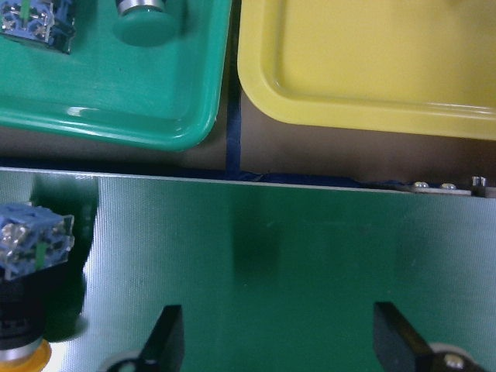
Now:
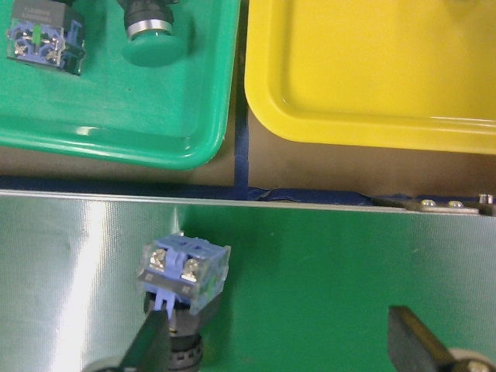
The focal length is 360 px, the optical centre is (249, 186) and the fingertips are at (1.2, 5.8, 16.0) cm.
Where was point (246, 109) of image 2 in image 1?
[238, 92]
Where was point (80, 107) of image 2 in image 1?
[70, 86]
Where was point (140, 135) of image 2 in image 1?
[131, 116]
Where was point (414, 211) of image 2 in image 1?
[407, 192]
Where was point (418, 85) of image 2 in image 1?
[412, 71]
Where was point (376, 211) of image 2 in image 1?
[369, 191]
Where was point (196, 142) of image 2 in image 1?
[187, 124]
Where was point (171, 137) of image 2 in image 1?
[162, 119]
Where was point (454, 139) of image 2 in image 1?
[449, 123]
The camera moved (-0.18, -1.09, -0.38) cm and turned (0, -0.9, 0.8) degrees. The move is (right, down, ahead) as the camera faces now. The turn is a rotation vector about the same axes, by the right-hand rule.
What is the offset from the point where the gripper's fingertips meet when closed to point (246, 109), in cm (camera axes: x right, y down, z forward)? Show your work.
Same point in image 1: (238, 92)
Lens distortion: small
Without the rotation = (238, 92) rotated by (0, 0.9, -0.8) degrees = (242, 92)
Disparity in y = 92 - 109 = -17 px
Pixels from centre = 92 - 186 = -94 px
Depth = (focal length · move down - pixels from centre · move ahead) / disparity = (360 · (-1.09) - (-94) · (-0.38)) / (-17) = (-392.4 - 35.72) / (-17) = -428.12 / (-17) = 25.2 cm
Right of the camera = (x - centre x) · depth / focal length = (246 - 249) · 25.2 / 360 = -0.2 cm
Down from the camera = (y - centre y) · depth / focal length = (109 - 186) · 25.2 / 360 = -5.4 cm
From the fingertips = (right, down, depth) - fingertips = (-0.2, -5.4, 25.2) - (1.2, 5.8, 16.0) = (-1.4, -11.2, 9.2) cm
Between the fingers? no
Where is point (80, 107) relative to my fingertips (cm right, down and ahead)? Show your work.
Same point in image 1: (70, 86)
Lens distortion: small
Without the rotation = (70, 86) rotated by (0, 0.9, -0.8) degrees = (76, 89)
Disparity in y = 89 - 107 = -18 px
Pixels from centre = 89 - 186 = -97 px
Depth = (focal length · move down - pixels from centre · move ahead) / disparity = (360 · (-1.09) - (-97) · (-0.38)) / (-18) = (-392.4 - 36.86) / (-18) = -429.26 / (-18) = 23.8 cm
Right of the camera = (x - centre x) · depth / focal length = (80 - 249) · 23.8 / 360 = -11.2 cm
Down from the camera = (y - centre y) · depth / focal length = (107 - 186) · 23.8 / 360 = -5.2 cm
From the fingertips = (right, down, depth) - fingertips = (-11.2, -5.2, 23.8) - (1.2, 5.8, 16.0) = (-12.4, -11.0, 7.8) cm
Between the fingers? no
